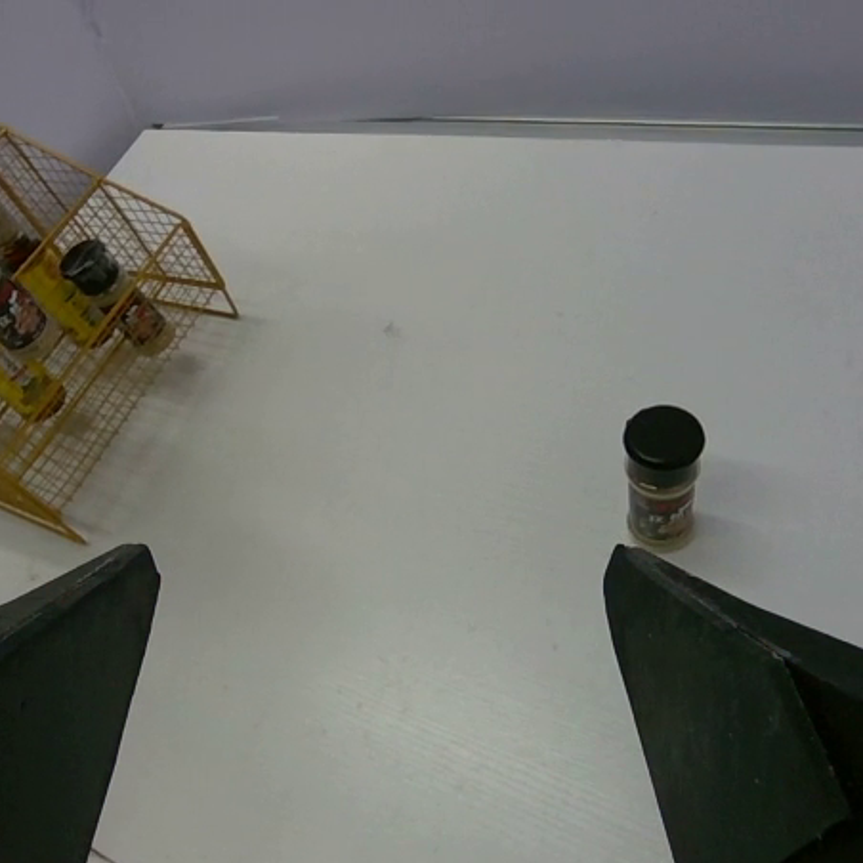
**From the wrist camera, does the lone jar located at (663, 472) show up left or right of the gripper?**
right

